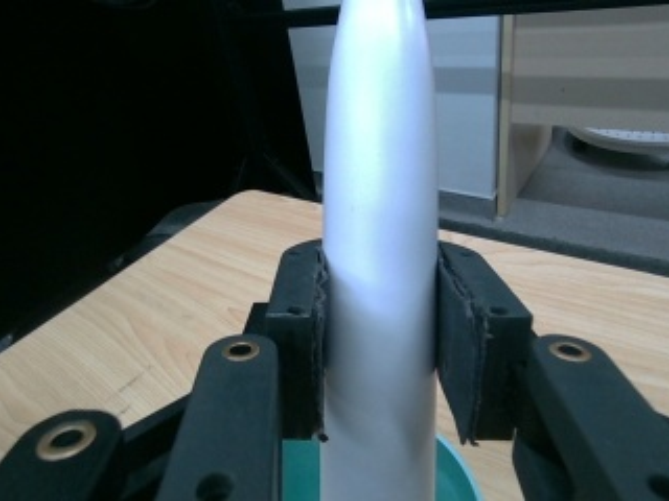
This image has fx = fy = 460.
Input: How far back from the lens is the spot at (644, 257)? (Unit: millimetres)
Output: Close to 1219 mm.
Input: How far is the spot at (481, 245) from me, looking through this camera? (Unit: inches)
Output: 16.6 in, roughly.
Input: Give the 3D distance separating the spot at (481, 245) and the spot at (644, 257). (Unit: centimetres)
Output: I get 106.6 cm.
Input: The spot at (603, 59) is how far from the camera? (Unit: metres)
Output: The camera is 1.098 m from the spot at (603, 59).
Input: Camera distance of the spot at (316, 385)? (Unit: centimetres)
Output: The camera is 7.8 cm from the spot at (316, 385).
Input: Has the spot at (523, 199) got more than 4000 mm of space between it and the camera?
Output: No.
